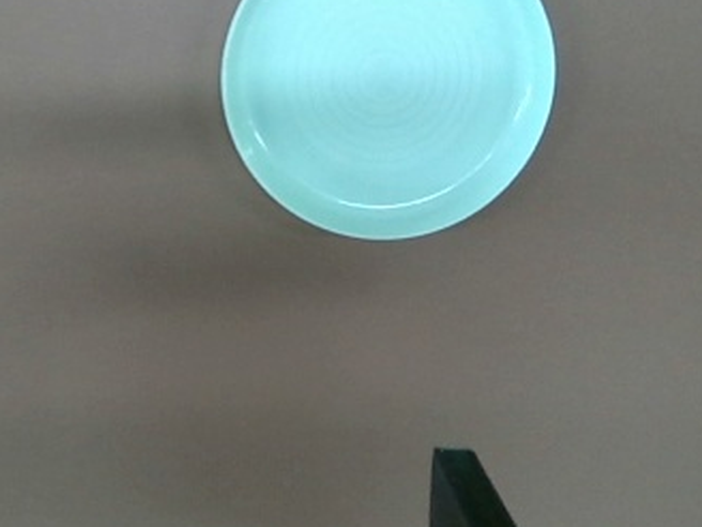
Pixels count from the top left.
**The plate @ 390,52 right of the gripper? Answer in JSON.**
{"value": true}

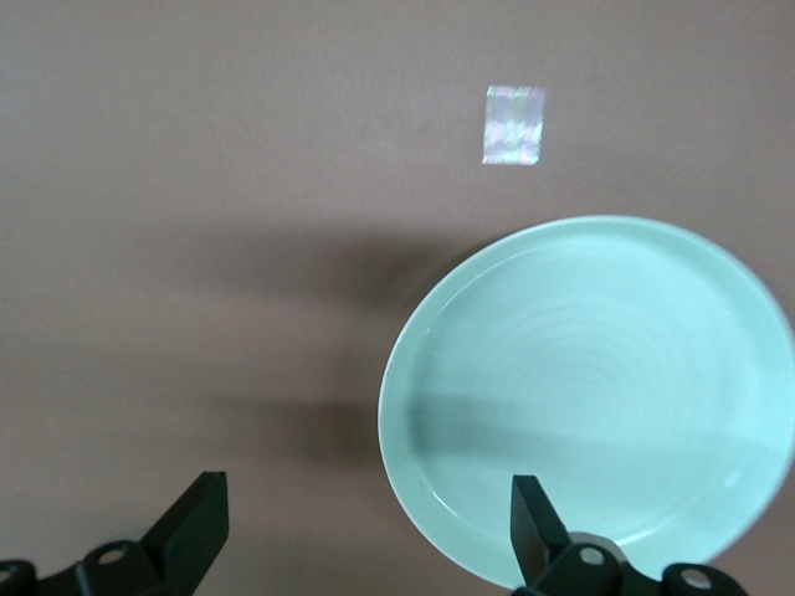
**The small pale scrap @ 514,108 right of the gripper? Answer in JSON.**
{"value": true}

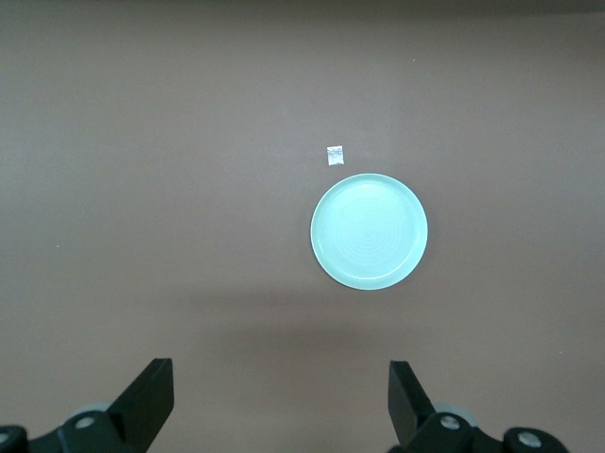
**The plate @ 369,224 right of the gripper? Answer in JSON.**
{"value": true}

